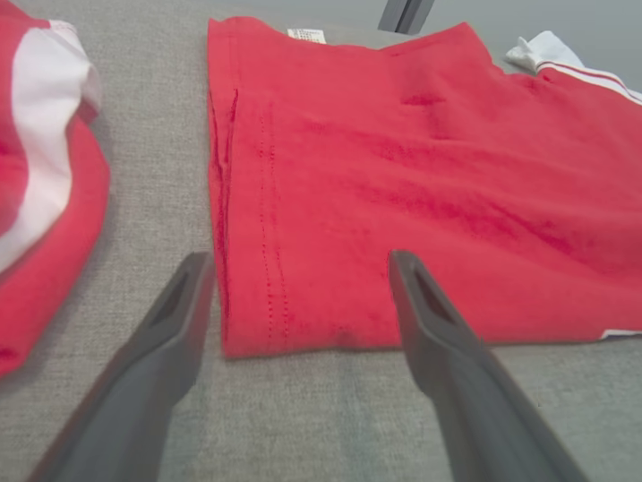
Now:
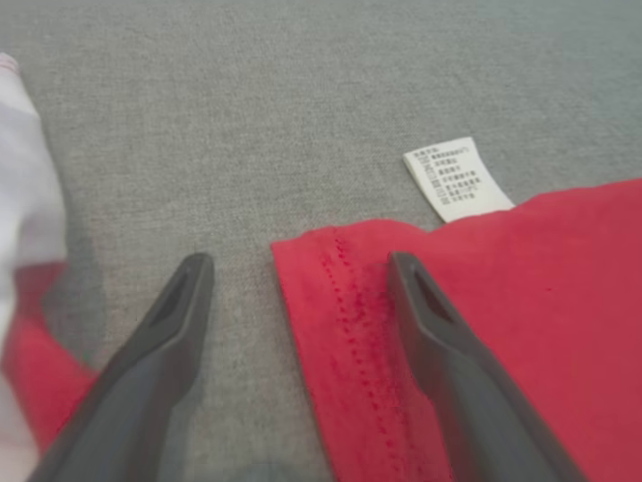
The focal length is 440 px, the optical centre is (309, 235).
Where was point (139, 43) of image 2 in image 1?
[157, 35]
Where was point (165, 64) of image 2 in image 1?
[171, 49]
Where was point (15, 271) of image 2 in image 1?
[81, 93]
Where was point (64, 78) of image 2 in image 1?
[105, 46]
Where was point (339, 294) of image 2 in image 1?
[251, 176]
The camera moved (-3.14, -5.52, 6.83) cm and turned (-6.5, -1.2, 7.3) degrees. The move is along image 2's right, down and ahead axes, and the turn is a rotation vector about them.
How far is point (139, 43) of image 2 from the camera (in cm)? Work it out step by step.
In image 1: (157, 35)
Lens distortion: small
Corrected for the turn = (157, 35) rotated by (6.5, 1.2, -7.3) degrees = (130, -5)
Parallax in y = -5 - 43 = -48 px
Pixels from centre = -5 - 235 = -240 px
Depth = (focal length * move down - pixels from centre * move ahead) / parallax = (440 * (-5.52) - (-240) * 6.83) / (-48) = (-2428.8 - (-1639.2)) / (-48) = -789.6 / (-48) = 16.4 cm
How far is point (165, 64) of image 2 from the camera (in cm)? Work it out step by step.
In image 1: (171, 49)
Lens distortion: small
Corrected for the turn = (171, 49) rotated by (6.5, 1.2, -7.3) degrees = (147, 9)
Parallax in y = 9 - 64 = -55 px
Pixels from centre = 9 - 235 = -226 px
Depth = (focal length * move down - pixels from centre * move ahead) / parallax = (440 * (-5.52) - (-226) * 6.83) / (-55) = (-2428.8 - (-1543.58)) / (-55) = -885.22 / (-55) = 16.1 cm
